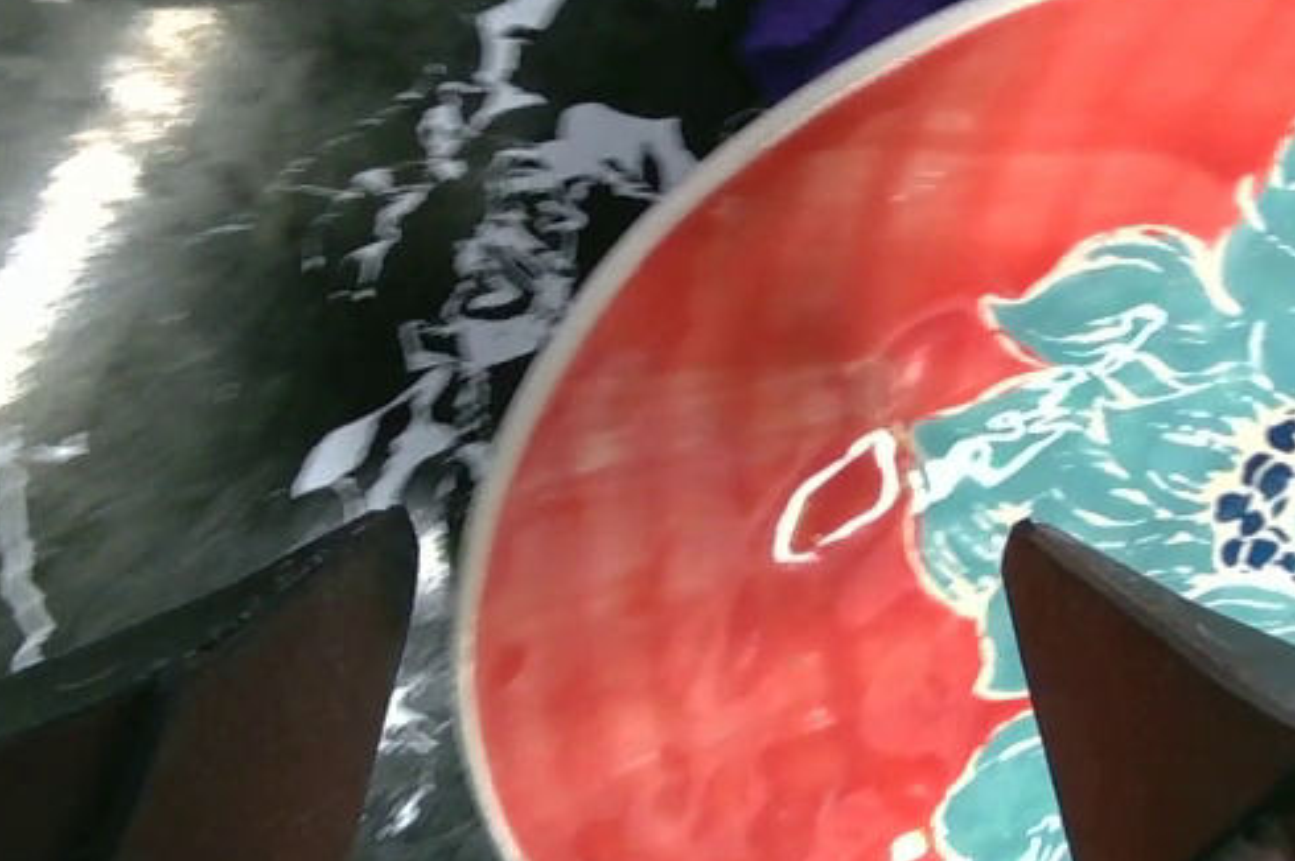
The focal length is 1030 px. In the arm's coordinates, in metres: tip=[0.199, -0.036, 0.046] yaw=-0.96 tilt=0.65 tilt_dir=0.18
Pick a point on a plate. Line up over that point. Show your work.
Plate: pixel (1161, 257)
Going straight down, the gripper lands at: (691, 516)
Offset right in the picture ≈ 0.076 m
Offset up in the picture ≈ 0.038 m
Picture right, in the arm's axes = (cos(yaw), sin(yaw)) = (cos(-0.96), sin(-0.96)) = (0.574, -0.819)
Picture up, in the arm's axes = (-sin(yaw), cos(yaw)) = (0.819, 0.574)
Move = offset right × picture right + offset up × picture up = 0.076 × (0.574, -0.819) + 0.038 × (0.819, 0.574) = (0.075, -0.040) m
New position = tip + move = (0.199, -0.036) + (0.075, -0.040) = (0.274, -0.076) m
Distance to move = √(0.075² + (-0.040)²) = 0.085 m
Lined up already (within 0.02 m)? 0.085 ≥ 0.02, so no
